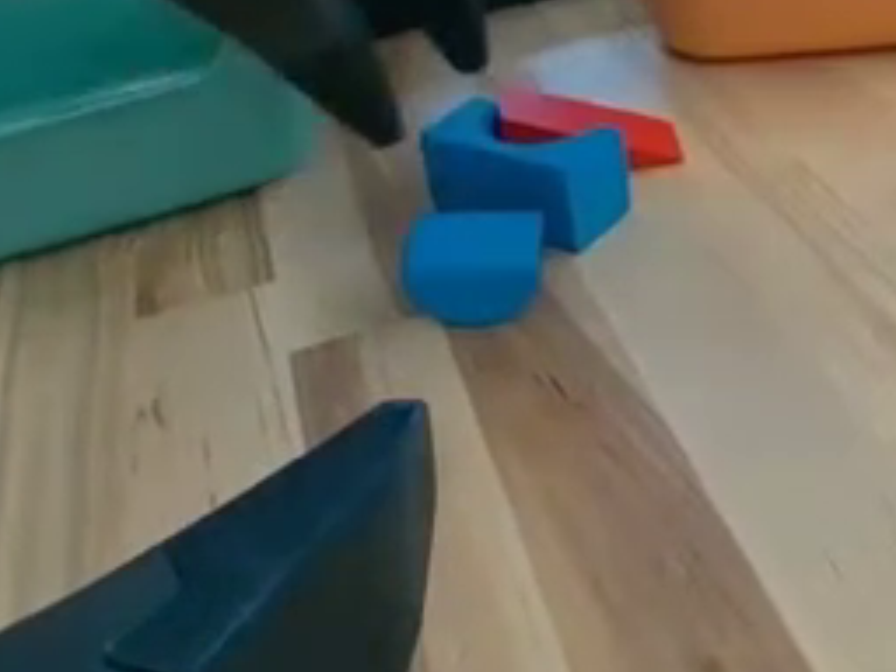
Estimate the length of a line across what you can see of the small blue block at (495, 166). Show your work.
True size ≈ 6.6 cm
Edge pixels: (421, 149), (629, 199)
Size in the image = √((629 − 421)² + (199 − 149)²) = 214 px
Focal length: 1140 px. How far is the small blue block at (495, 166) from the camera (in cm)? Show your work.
Distance from the camera = focal length × true size / size in the image = 1140 × 6.6 / 214 = 35.2 cm
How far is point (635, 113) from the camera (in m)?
0.398
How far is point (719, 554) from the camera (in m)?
0.247
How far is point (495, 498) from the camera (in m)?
0.268
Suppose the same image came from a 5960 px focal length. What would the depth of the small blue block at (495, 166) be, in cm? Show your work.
Distance from the camera = focal length × true size / size in the image = 5960 × 6.6 / 214 = 183.8 cm
